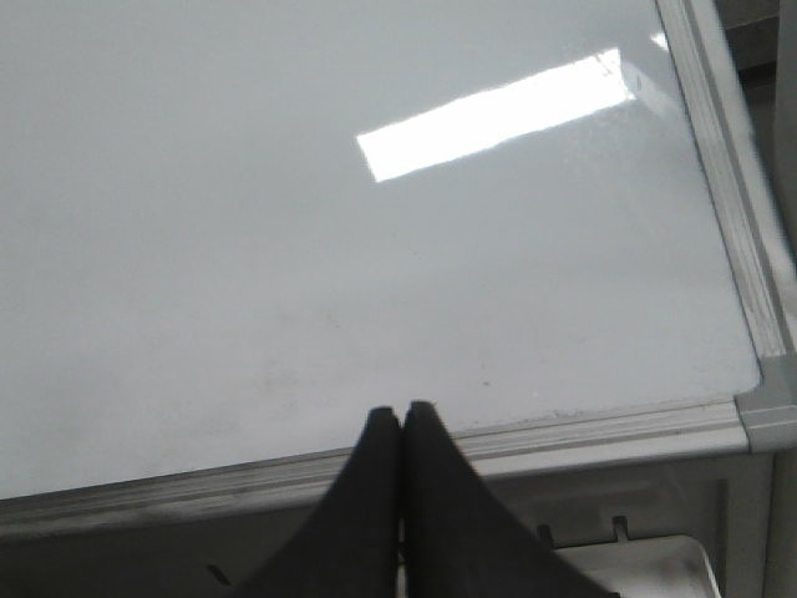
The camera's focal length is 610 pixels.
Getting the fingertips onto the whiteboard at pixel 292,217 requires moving 48 mm left, 4 mm up and 169 mm forward.
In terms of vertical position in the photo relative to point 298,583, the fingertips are further up.
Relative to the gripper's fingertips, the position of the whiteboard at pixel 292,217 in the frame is higher.
